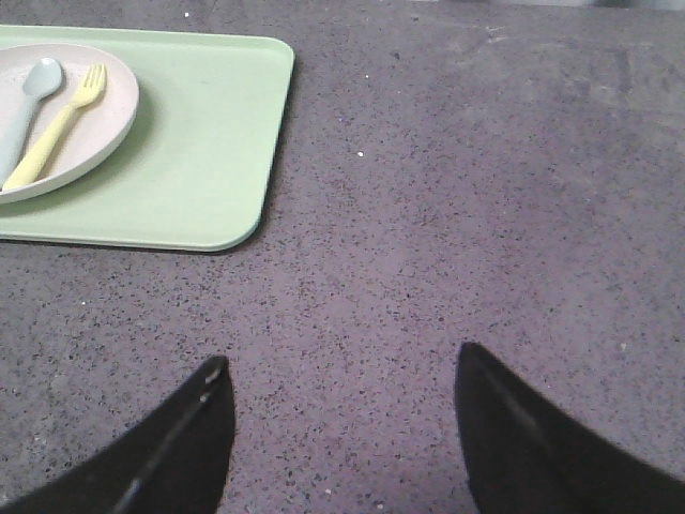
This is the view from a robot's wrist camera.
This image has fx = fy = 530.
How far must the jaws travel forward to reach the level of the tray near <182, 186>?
30.4 centimeters
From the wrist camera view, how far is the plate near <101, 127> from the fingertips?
41.8 centimeters
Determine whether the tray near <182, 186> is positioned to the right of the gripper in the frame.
no
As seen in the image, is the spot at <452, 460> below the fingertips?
yes
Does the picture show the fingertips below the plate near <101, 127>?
yes
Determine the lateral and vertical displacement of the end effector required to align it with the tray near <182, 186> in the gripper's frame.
left 12.8 centimeters / down 3.2 centimeters
